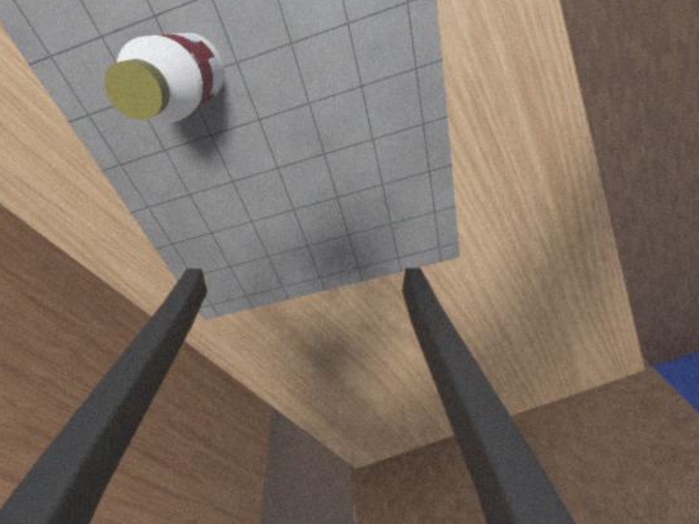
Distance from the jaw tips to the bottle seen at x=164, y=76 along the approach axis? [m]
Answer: Looks like 0.093 m.
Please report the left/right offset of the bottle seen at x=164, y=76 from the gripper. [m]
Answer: My estimate is 0.082 m left.
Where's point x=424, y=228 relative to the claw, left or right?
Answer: My answer: right.
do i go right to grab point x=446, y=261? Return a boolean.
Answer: true
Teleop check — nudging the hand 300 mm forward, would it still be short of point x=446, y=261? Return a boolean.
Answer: false
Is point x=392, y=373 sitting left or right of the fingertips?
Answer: right
